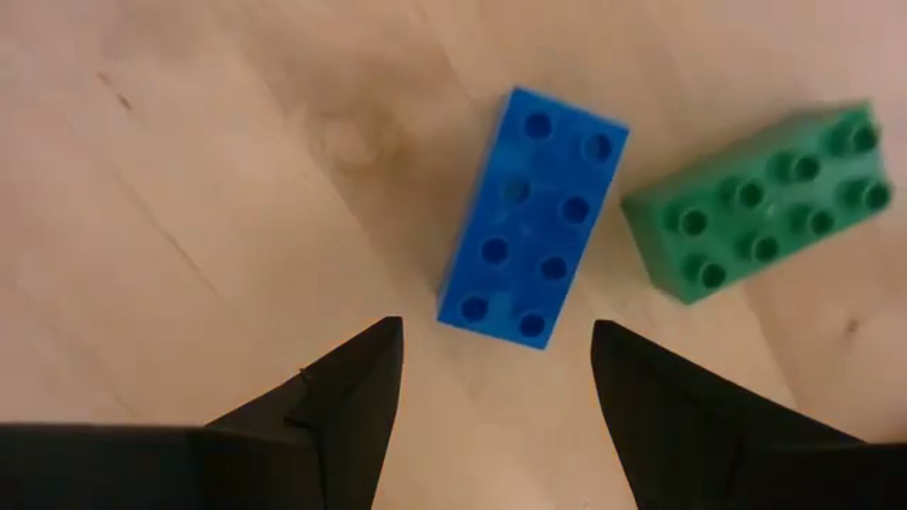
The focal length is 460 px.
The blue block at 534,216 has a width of 3.2 centimetres.
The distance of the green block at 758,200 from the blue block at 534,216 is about 6.4 centimetres.
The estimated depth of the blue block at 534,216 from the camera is 12.1 centimetres.
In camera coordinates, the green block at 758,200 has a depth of 12.7 centimetres.
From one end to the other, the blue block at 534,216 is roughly 6.3 centimetres.
